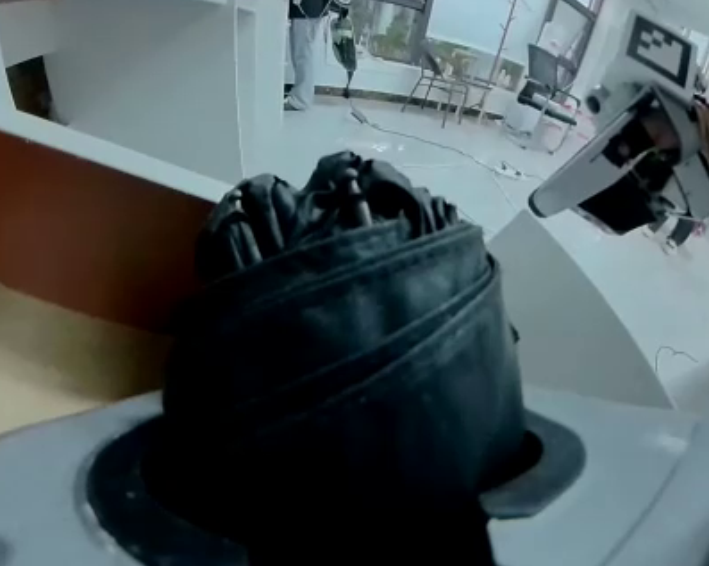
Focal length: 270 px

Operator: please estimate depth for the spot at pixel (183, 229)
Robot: 3.5 inches
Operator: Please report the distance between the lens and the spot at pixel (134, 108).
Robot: 15.9 inches
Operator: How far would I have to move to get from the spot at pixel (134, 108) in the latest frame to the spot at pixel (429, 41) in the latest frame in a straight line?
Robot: 126.9 inches
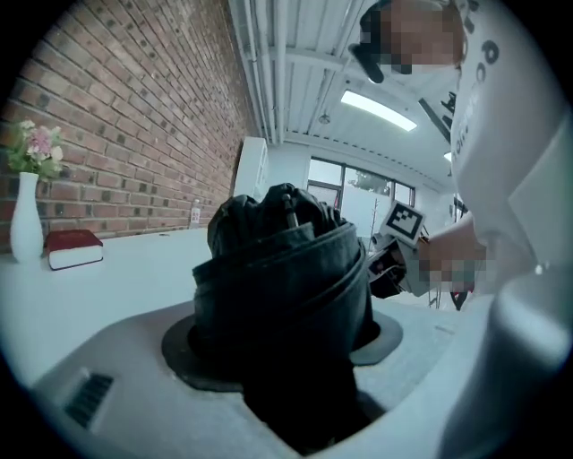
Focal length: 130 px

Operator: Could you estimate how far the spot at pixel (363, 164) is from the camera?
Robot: 123.2 inches
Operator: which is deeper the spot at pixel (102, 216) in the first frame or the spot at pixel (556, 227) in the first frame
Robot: the spot at pixel (556, 227) in the first frame
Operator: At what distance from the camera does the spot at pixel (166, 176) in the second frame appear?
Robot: 24.0 inches
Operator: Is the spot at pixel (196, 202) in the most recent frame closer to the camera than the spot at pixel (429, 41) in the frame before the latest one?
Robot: yes
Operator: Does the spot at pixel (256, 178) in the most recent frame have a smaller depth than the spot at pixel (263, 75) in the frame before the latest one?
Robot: no
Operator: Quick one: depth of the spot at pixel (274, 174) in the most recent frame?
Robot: 114.9 inches
